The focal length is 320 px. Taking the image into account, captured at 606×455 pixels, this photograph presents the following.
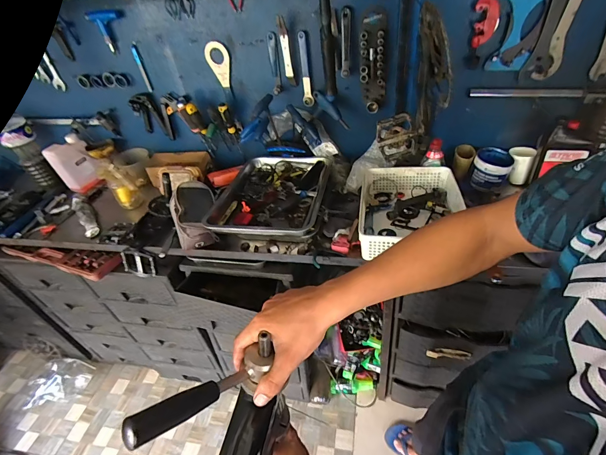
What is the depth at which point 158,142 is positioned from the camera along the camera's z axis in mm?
1181

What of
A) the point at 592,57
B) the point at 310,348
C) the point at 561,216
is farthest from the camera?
the point at 592,57

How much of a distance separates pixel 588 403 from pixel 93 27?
50.27 inches

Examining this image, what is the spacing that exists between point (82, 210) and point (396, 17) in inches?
43.57

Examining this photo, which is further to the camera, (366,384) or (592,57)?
(366,384)

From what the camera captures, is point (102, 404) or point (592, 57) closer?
point (592, 57)

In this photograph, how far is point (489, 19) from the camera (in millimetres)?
727

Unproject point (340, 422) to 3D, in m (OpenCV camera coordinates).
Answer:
(0.151, 0.777, 1.281)

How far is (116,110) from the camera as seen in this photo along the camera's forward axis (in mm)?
1108

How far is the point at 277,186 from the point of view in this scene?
3.232 feet

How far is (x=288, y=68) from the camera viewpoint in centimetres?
90.0

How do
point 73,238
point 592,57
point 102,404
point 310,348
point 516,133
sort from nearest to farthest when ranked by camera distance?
point 310,348, point 592,57, point 516,133, point 73,238, point 102,404

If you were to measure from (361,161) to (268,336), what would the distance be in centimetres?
68.5

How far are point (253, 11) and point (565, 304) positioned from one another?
0.95 metres

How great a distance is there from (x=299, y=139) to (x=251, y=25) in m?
0.34

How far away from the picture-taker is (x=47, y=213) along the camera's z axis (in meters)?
1.07

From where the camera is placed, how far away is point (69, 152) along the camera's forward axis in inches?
44.57

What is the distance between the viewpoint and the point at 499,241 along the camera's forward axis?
366 millimetres

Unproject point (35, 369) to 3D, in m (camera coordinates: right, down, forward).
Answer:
(-1.339, 0.712, 1.661)

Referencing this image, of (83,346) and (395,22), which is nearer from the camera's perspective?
(395,22)

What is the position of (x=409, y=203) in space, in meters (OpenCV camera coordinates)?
(0.301, -0.068, 0.883)

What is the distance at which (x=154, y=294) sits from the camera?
3.492ft

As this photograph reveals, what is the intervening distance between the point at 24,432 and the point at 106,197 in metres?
1.11
